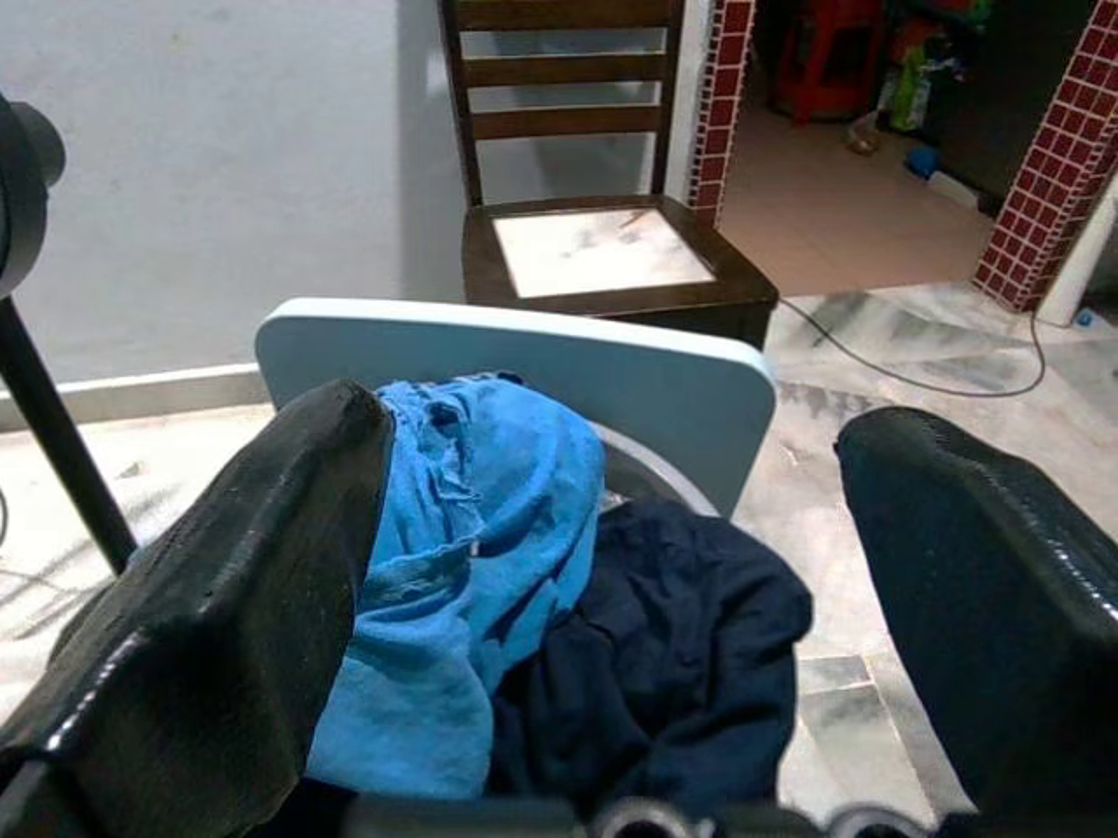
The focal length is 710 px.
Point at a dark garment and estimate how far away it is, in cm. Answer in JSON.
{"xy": [657, 693], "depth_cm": 33.7}
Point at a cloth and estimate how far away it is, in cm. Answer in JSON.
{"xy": [530, 458], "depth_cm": 38.8}
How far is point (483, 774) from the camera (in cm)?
28.7
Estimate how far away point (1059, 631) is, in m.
0.061
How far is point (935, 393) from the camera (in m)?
1.499
